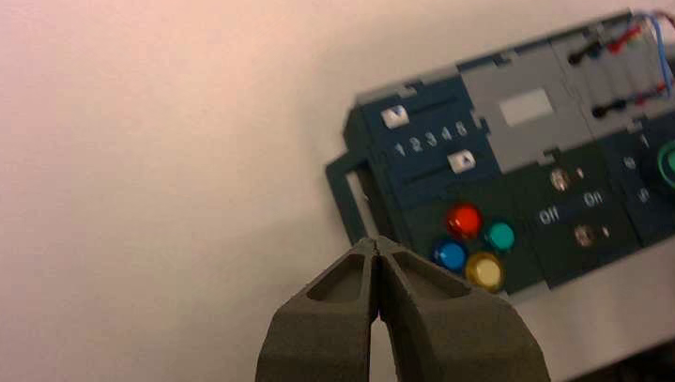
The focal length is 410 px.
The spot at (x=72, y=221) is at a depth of 40.8 centimetres.
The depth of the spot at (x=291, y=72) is 44.4 centimetres.
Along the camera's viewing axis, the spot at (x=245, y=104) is 43.6 centimetres out.
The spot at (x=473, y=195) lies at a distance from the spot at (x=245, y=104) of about 25.2 centimetres.
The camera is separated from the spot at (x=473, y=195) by 35.1 centimetres.
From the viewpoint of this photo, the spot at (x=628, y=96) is 37.3 centimetres away.
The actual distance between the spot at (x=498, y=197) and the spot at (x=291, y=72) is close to 25.2 centimetres.
